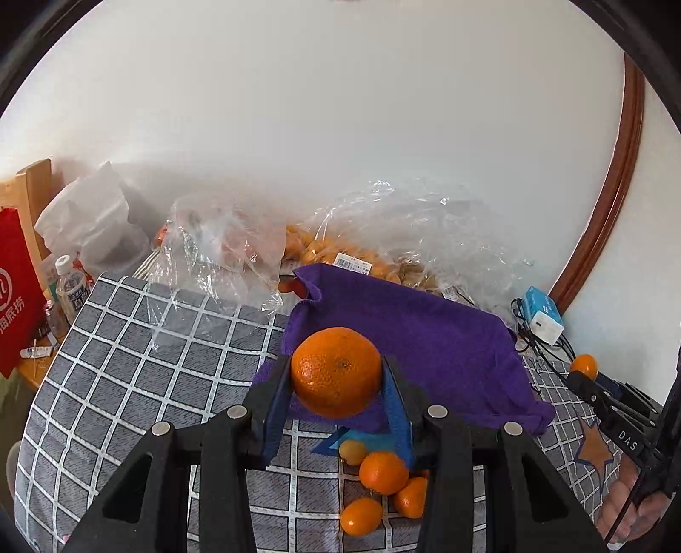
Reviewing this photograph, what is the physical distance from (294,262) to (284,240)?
0.070 m

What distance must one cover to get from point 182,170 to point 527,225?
738mm

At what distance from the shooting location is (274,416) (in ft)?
0.253

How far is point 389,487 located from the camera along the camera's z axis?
0.166 meters

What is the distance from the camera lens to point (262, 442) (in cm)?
6.6

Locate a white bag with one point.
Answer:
[90,213]

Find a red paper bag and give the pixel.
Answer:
[17,294]

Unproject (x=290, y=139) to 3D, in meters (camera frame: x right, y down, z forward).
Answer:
(-0.077, -0.263, 0.379)

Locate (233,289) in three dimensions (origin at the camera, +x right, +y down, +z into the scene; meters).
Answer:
(-0.124, -0.008, 0.301)

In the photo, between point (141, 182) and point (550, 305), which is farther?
point (550, 305)

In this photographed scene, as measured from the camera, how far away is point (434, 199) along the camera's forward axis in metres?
0.350

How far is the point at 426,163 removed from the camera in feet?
1.330

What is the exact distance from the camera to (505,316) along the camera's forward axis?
46.5 centimetres

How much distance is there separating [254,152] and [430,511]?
0.485m

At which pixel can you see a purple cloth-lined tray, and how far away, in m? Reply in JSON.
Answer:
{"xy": [426, 332], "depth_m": 0.364}

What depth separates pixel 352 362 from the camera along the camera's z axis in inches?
4.13

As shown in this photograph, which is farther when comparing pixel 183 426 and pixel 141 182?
pixel 141 182

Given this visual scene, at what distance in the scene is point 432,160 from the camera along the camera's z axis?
1.316ft

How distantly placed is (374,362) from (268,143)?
41.7cm
